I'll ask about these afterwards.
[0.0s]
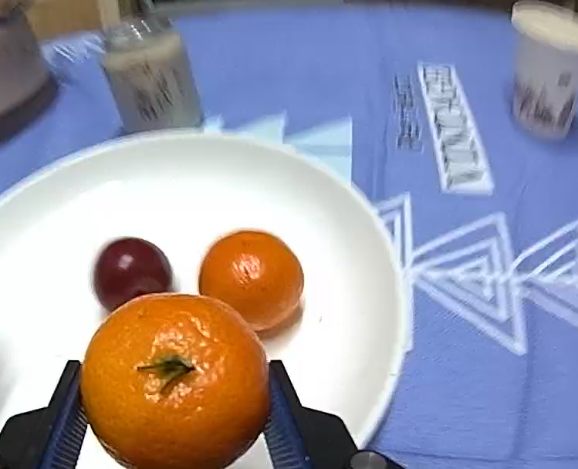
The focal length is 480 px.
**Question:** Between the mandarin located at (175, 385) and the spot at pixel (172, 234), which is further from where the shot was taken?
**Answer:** spot at pixel (172, 234)

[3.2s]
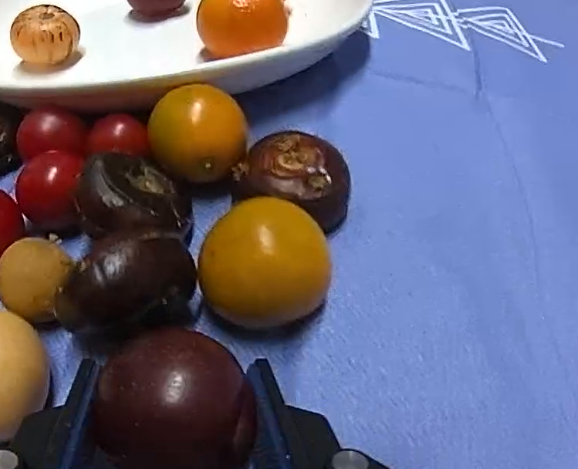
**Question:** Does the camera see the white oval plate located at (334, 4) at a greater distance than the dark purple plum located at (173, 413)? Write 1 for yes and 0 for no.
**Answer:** 1

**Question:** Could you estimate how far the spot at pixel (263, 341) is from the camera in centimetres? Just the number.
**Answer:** 13.9

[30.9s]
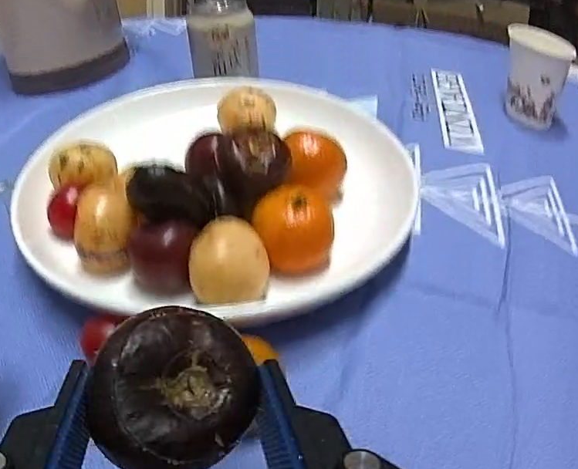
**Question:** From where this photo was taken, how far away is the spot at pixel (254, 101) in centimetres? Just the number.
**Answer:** 35.3

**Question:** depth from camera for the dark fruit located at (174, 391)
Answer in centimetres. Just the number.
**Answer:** 9.5

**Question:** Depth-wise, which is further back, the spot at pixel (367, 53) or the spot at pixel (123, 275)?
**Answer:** spot at pixel (367, 53)

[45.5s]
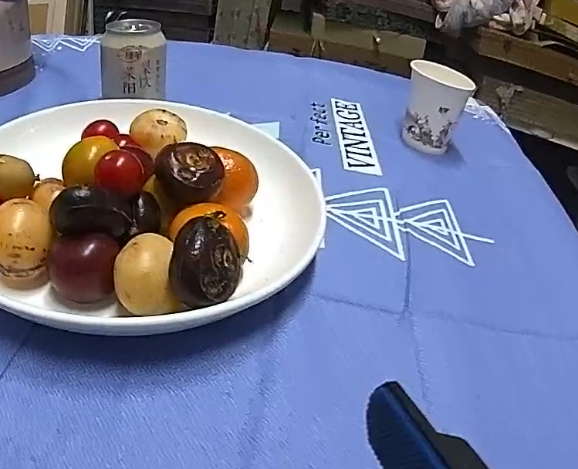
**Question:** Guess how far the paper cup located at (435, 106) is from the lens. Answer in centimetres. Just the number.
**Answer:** 45.8

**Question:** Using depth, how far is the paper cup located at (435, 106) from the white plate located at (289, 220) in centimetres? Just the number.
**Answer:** 23.9

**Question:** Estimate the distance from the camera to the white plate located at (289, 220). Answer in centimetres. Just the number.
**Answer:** 31.8

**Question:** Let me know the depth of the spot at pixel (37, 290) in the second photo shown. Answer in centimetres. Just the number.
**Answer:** 12.6

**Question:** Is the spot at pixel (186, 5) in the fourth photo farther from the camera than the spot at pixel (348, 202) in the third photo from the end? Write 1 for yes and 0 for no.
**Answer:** 1

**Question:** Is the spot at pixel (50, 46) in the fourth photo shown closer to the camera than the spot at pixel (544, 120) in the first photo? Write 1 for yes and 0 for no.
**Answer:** 0

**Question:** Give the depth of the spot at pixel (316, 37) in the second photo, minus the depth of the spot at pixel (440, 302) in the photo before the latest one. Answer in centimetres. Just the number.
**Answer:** -6.4

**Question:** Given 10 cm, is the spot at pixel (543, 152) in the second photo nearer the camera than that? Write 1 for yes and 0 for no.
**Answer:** 0

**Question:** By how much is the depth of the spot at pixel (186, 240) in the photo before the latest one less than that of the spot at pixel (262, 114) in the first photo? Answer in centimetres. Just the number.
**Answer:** 14.6

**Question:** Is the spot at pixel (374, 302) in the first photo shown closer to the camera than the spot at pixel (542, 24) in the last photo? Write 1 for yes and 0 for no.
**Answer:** 1

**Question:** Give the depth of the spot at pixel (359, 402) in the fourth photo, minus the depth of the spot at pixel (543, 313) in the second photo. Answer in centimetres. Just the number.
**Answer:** 8.2

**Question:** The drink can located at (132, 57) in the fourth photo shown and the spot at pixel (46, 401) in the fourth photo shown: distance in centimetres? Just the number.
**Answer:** 32.2

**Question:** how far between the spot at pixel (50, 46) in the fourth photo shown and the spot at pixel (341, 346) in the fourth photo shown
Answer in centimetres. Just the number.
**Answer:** 58.6

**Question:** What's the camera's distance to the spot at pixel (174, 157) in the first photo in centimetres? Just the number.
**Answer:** 29.5

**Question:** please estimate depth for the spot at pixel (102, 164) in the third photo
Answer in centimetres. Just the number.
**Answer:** 28.3

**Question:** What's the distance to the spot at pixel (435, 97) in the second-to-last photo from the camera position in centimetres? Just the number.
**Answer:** 45.5

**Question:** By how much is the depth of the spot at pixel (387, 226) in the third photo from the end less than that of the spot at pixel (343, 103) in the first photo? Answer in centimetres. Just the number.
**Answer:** 20.5

